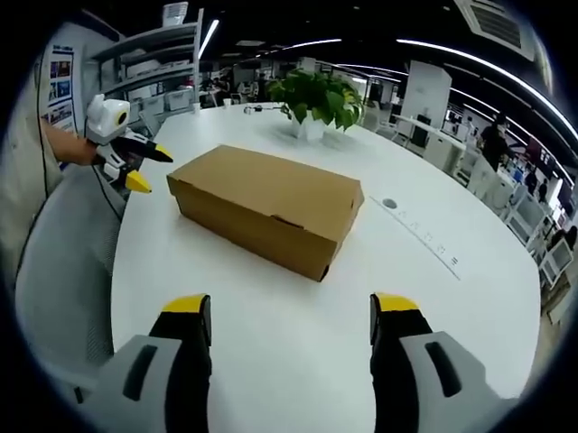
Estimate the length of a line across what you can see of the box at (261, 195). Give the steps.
Actual span: about 16.5 cm
Opposite edges: (239, 246), (279, 157)
Apparent span = sqrt((279 - 239)^2 + (246 - 157)^2) = 98 px
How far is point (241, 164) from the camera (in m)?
0.309
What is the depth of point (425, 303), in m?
0.219
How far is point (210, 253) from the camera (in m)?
0.276
